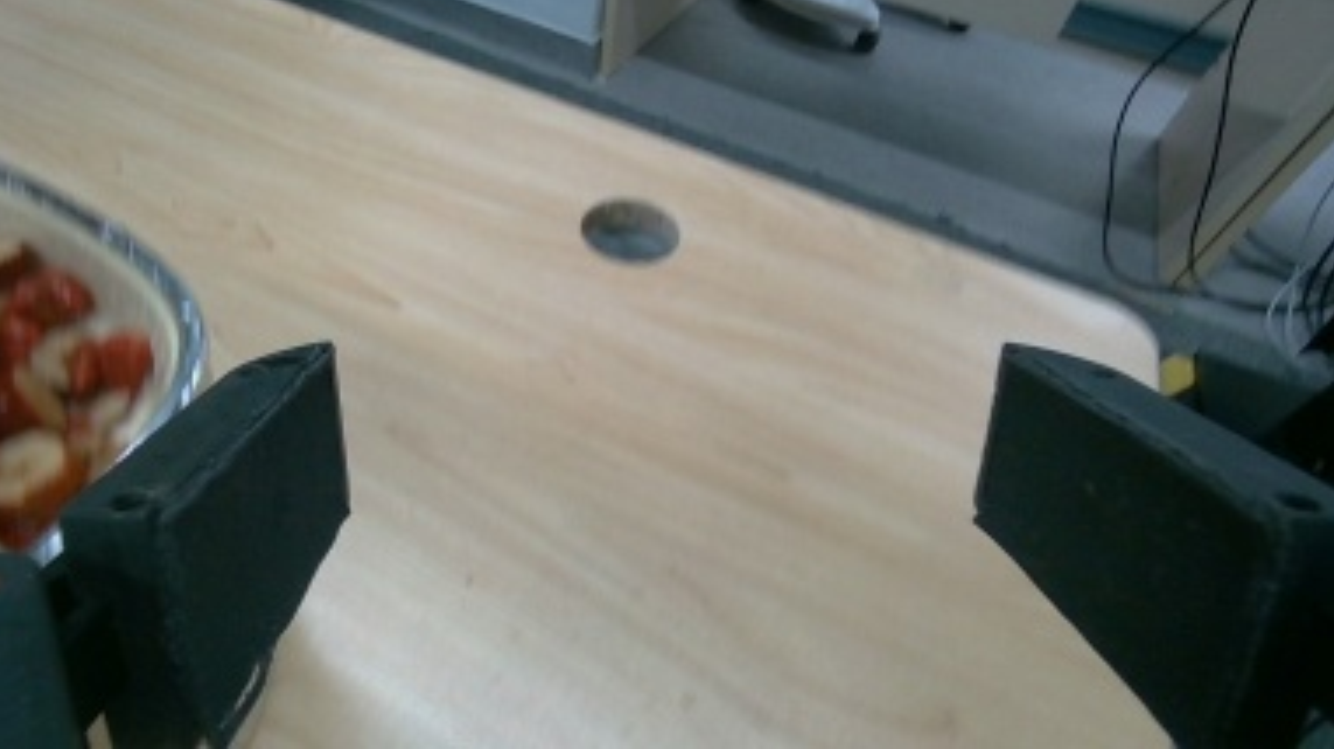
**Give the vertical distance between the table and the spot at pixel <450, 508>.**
Its height is 0.0 in.

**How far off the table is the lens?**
It's 9.6 in up.

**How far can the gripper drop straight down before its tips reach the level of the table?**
I'd estimate 6.2 in.

